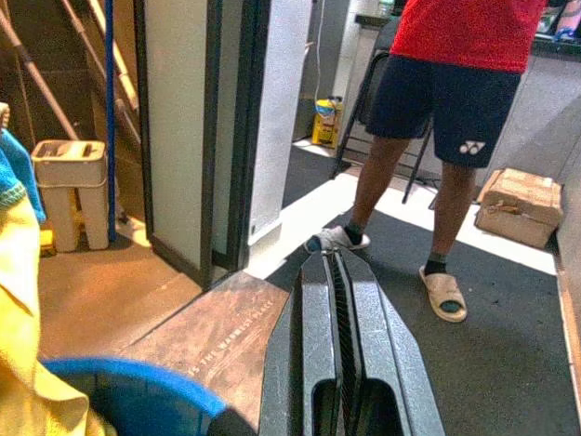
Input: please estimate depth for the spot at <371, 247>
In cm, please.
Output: 147.1 cm
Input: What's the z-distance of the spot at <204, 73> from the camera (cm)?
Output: 87.9 cm
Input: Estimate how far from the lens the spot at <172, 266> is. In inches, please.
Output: 48.4 in
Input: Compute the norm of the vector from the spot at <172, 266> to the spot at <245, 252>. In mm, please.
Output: 243 mm
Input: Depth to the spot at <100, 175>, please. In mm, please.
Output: 1150 mm
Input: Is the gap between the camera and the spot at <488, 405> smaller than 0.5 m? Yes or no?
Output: no
